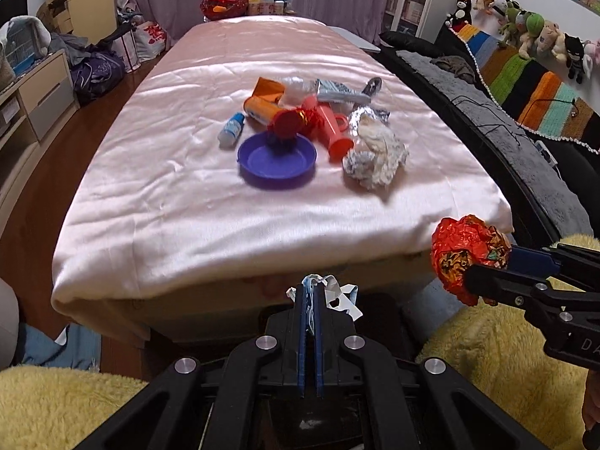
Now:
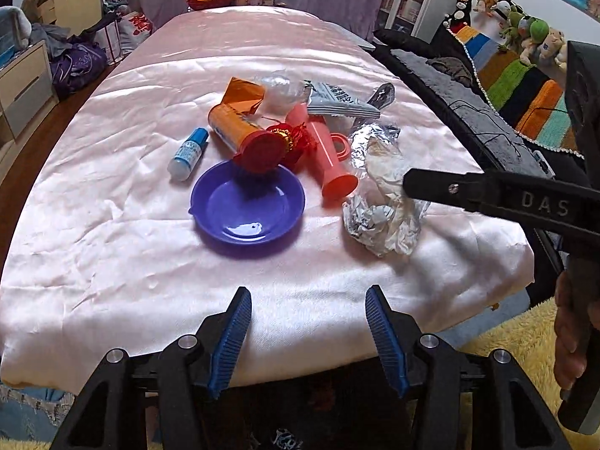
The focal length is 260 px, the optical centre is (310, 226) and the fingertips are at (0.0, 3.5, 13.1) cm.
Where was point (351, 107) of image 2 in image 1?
[349, 96]
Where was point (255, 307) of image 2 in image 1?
[284, 216]
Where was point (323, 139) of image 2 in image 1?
[329, 117]
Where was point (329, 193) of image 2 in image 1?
[333, 151]
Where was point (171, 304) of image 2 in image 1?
[224, 216]
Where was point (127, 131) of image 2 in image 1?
[176, 117]
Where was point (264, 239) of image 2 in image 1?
[289, 176]
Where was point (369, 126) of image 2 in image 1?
[362, 109]
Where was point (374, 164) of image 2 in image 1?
[363, 129]
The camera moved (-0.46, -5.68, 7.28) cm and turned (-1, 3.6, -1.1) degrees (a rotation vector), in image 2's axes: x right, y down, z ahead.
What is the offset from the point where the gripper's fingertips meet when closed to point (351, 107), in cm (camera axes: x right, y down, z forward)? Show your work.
Match in image 1: (349, 96)
Lens distortion: too large to triangulate
Depth by eye ≈ 20.9 cm
Right of the camera ≈ 3.5 cm
Down from the camera ≈ -10.4 cm
Offset = (right, down, depth) - fingertips = (3.5, -10.4, 20.9) - (0.0, 3.5, 13.1) = (3.5, -13.9, 7.8) cm
If I closed now, would that point be between the fingertips? no
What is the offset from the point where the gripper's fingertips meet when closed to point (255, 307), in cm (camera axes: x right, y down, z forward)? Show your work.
Match in image 1: (284, 216)
Lens distortion: small
Without the rotation = (284, 216) rotated by (1, -3.6, 1.1) degrees = (268, 211)
Disparity in y = 211 - 307 = -96 px
Pixels from centre = 211 - 226 = -15 px
Depth = (focal length * move down - pixels from centre * move ahead) / disparity = (260 * (-5.68) - (-15) * 7.28) / (-96) = (-1476.8 - (-109.2)) / (-96) = -1367.6 / (-96) = 14.2 cm
Right of the camera ≈ -3.2 cm
Down from the camera ≈ 4.7 cm
Offset = (right, down, depth) - fingertips = (-3.2, 4.7, 14.2) - (0.0, 3.5, 13.1) = (-3.2, 1.2, 1.1) cm
If I closed now, would that point be between the fingertips? maybe
